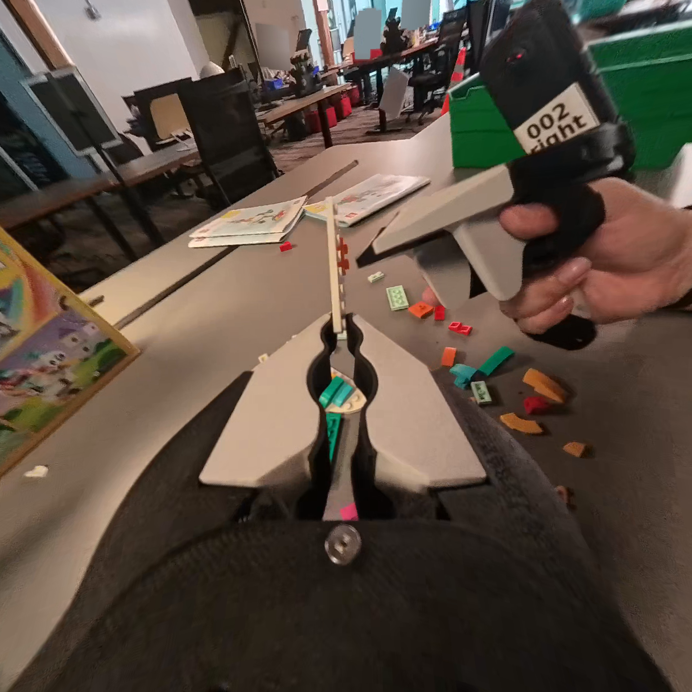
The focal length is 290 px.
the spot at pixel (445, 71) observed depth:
3.7 m
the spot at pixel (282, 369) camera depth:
0.1 m
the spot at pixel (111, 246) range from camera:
3.0 m
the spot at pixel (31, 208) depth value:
1.6 m
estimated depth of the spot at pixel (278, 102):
2.8 m
